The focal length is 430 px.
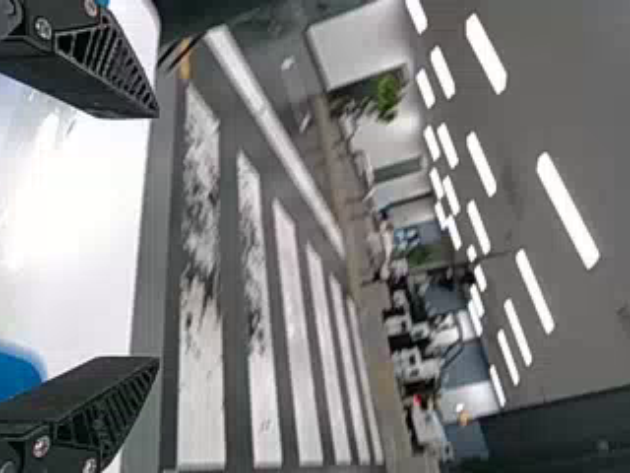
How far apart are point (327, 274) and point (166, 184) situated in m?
3.212

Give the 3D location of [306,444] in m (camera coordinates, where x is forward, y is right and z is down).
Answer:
(3.085, -0.065, 1.504)

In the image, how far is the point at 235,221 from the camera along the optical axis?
2949mm

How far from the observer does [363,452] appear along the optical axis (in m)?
4.535

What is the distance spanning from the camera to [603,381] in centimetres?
402.9

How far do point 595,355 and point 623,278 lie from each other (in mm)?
1105

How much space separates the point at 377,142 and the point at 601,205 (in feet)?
15.001

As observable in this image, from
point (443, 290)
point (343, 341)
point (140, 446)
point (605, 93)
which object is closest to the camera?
point (140, 446)

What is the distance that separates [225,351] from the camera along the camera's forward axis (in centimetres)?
234.2

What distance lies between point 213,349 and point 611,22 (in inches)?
127.35

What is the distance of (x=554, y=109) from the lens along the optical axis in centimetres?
376.5

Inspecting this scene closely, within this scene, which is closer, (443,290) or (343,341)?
(343,341)

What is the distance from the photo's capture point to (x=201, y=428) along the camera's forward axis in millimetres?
1937

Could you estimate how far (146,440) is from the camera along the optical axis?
5.175 ft

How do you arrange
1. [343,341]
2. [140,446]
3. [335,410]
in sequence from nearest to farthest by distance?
[140,446]
[335,410]
[343,341]

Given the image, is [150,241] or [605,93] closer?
[150,241]

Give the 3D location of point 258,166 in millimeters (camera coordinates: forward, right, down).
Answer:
(3823, -503, -626)

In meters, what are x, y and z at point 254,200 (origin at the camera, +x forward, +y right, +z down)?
(3.450, -0.485, -0.294)

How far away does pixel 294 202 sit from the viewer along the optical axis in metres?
4.634

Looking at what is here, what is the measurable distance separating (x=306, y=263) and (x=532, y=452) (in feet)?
10.801

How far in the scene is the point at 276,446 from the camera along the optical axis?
8.548ft

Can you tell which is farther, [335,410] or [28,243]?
[335,410]

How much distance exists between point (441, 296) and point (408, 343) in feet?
3.332
